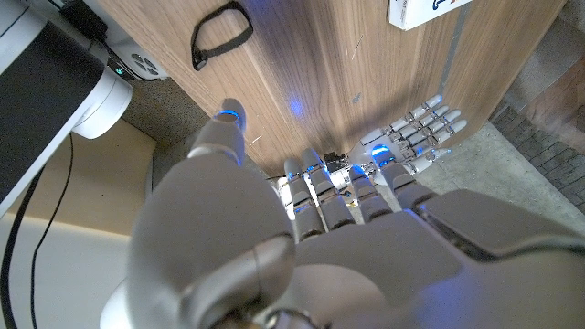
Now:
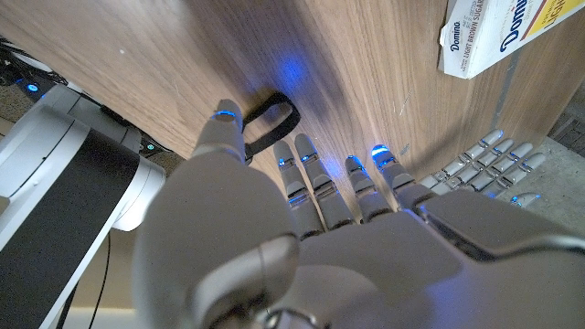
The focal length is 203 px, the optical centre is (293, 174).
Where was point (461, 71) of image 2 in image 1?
[400, 22]
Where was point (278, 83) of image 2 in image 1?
out of view
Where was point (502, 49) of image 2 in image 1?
[434, 7]
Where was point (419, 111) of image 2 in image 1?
[370, 61]
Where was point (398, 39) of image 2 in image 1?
out of view
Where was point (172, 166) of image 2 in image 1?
[143, 100]
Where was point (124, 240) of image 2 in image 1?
[89, 166]
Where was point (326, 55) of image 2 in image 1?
out of view
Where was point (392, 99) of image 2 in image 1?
[344, 40]
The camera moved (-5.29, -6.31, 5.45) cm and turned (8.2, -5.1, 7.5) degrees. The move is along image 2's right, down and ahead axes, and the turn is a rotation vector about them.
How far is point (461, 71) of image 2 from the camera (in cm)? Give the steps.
In image 1: (400, 22)
Lens distortion: small, but non-square pixels can throw off triangulation
Depth by eye ≈ 25.4 cm
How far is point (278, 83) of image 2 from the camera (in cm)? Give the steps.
In image 1: out of view, so can't triangulate
Depth by eye ≈ 21.5 cm
